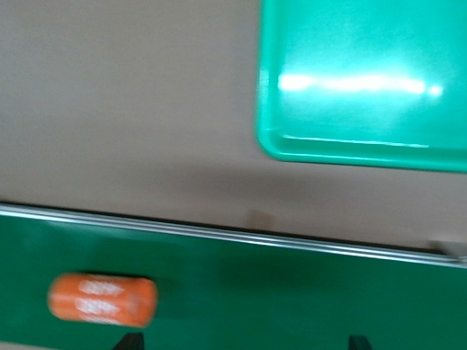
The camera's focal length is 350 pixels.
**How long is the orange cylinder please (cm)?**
10.4

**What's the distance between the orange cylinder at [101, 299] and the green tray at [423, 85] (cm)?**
37.2

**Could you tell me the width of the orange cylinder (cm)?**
4.4

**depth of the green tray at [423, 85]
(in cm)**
33.9

